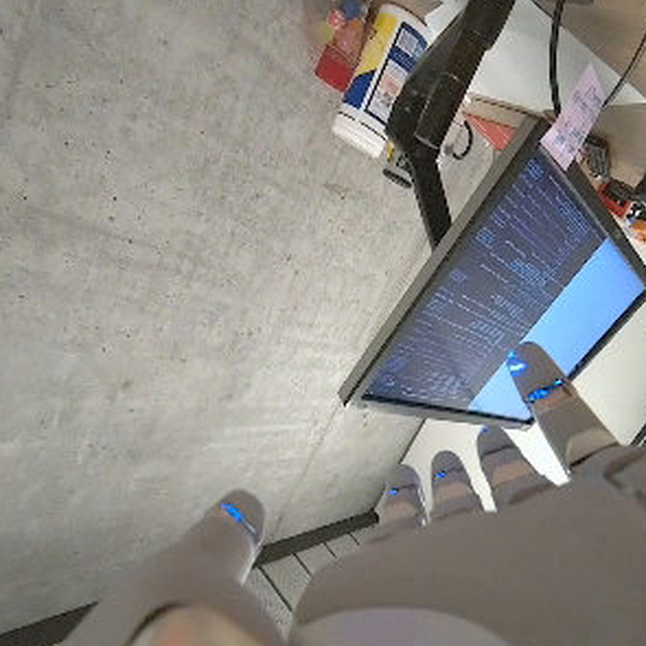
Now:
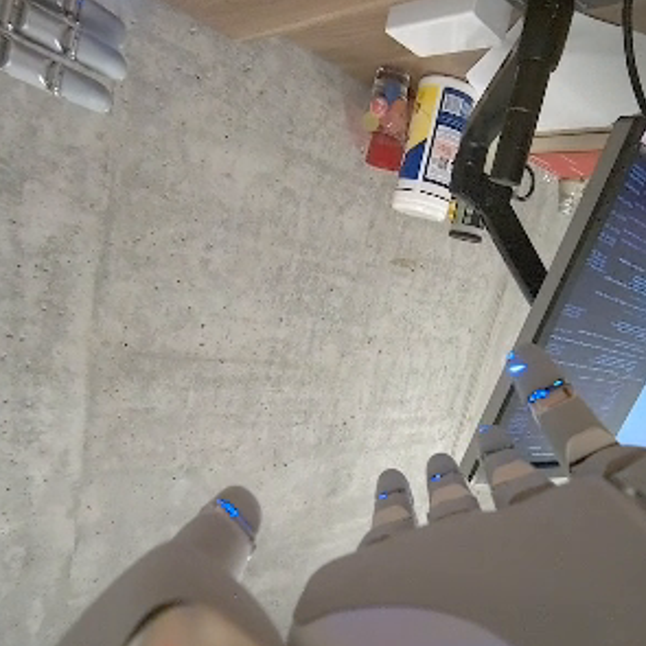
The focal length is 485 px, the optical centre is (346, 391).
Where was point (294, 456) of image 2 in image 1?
[194, 354]
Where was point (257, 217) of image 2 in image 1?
[190, 99]
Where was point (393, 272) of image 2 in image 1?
[323, 195]
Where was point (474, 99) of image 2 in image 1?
[425, 44]
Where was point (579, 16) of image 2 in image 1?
[524, 0]
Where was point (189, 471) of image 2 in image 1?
[80, 347]
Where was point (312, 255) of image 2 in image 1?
[243, 155]
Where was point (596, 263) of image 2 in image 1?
[485, 239]
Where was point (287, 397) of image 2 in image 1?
[196, 294]
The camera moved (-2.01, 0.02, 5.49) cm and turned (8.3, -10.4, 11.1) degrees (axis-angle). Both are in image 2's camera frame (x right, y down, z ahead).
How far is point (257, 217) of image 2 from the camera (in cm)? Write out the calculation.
Match in image 1: (190, 99)
Lens distortion: small, but non-square pixels can throw off triangulation
Depth: about 93.8 cm
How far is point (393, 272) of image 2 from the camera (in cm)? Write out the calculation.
Match in image 1: (323, 195)
Lens distortion: small, but non-square pixels can throw off triangulation
Depth: about 122.4 cm
